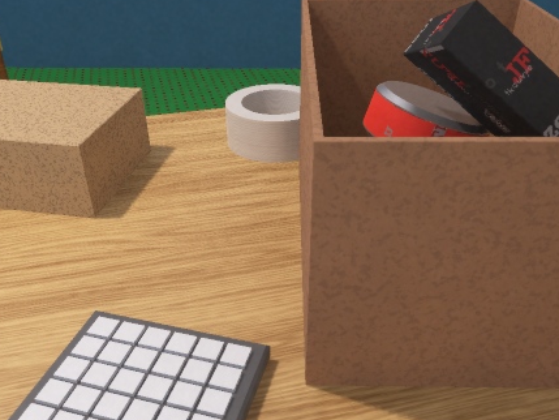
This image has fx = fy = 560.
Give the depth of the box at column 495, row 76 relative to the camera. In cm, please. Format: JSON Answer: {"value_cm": 30.7}
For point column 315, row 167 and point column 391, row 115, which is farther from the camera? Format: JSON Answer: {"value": "point column 391, row 115"}
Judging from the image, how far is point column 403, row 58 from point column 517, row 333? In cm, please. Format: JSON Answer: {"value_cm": 30.4}
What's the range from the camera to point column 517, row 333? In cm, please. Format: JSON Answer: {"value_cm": 32.8}
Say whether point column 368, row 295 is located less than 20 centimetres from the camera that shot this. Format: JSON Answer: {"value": false}
